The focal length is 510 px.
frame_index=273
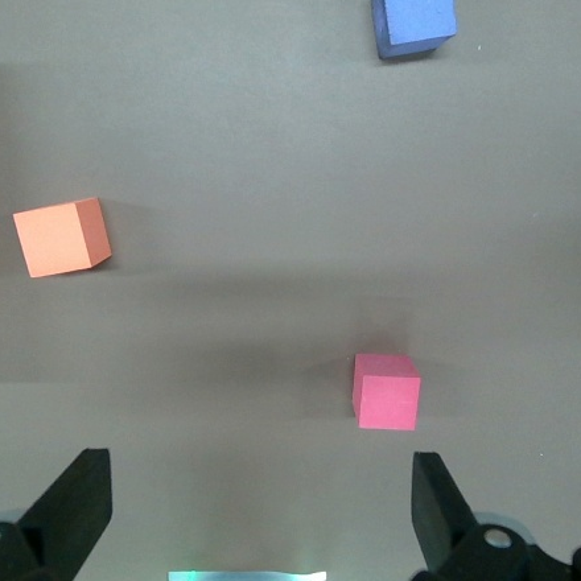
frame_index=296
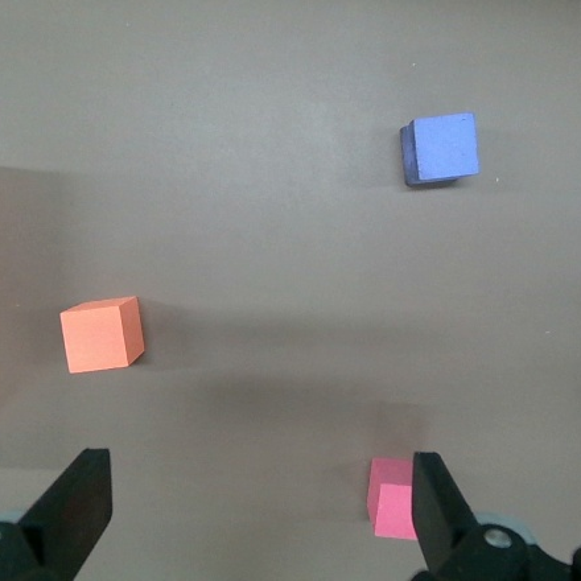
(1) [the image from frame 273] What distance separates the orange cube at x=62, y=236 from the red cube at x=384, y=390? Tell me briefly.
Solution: Best guess: 34.1 cm.
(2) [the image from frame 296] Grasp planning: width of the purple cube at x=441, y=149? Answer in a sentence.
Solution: I'd put it at 7.5 cm.
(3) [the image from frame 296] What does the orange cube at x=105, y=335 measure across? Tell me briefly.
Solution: Around 7.6 cm across.
